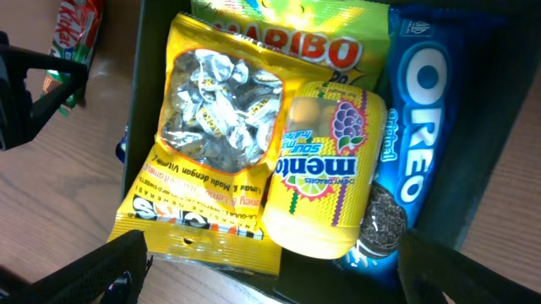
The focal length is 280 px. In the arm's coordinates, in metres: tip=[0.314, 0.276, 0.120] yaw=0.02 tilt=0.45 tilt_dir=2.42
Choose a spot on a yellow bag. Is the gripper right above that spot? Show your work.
Yellow bag: at (192, 202)
Where the gripper would land: (300, 207)
Offset right in the image ≈ -0.067 m
Offset up in the image ≈ -0.006 m
Image right, in the arm's axes = (cos(yaw), sin(yaw)) = (cos(0.02), sin(0.02)) = (1.000, 0.020)
Image up, in the arm's axes = (-sin(yaw), cos(yaw)) = (-0.020, 1.000)
Move = offset right × image right + offset up × image up = -0.067 × (1.000, 0.020) + (-0.006) × (-0.020, 1.000) = (-0.067, -0.007) m
Target = tip + move = (0.314, 0.276) + (-0.067, -0.007) = (0.247, 0.269) m
Length of the move = √((-0.067)² + (-0.007)²) = 0.067 m
Lined up (within 0.02 m)? 0.067 ≥ 0.02, so no
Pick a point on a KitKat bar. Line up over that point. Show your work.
KitKat bar: at (79, 12)
Where the gripper would land: (300, 207)
Offset right in the image ≈ -0.224 m
Offset up in the image ≈ 0.141 m
Image right, in the arm's axes = (cos(yaw), sin(yaw)) = (cos(0.02), sin(0.02)) = (1.000, 0.020)
Image up, in the arm's axes = (-sin(yaw), cos(yaw)) = (-0.020, 1.000)
Move = offset right × image right + offset up × image up = -0.224 × (1.000, 0.020) + 0.141 × (-0.020, 1.000) = (-0.227, 0.137) m
Target = tip + move = (0.314, 0.276) + (-0.227, 0.137) = (0.087, 0.413) m
Length of the move = √((-0.227)² + 0.137²) = 0.265 m
Already lined up (within 0.02 m)? 0.265 ≥ 0.02, so no
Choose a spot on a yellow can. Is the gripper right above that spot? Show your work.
Yellow can: at (331, 138)
Where the gripper would land: (300, 207)
Offset right in the image ≈ 0.014 m
Offset up in the image ≈ 0.035 m
Image right, in the arm's axes = (cos(yaw), sin(yaw)) = (cos(0.02), sin(0.02)) = (1.000, 0.020)
Image up, in the arm's axes = (-sin(yaw), cos(yaw)) = (-0.020, 1.000)
Move = offset right × image right + offset up × image up = 0.014 × (1.000, 0.020) + 0.035 × (-0.020, 1.000) = (0.013, 0.035) m
Target = tip + move = (0.314, 0.276) + (0.013, 0.035) = (0.327, 0.311) m
Length of the move = √(0.013² + 0.035²) = 0.037 m
Lined up (within 0.02 m)? 0.037 ≥ 0.02, so no
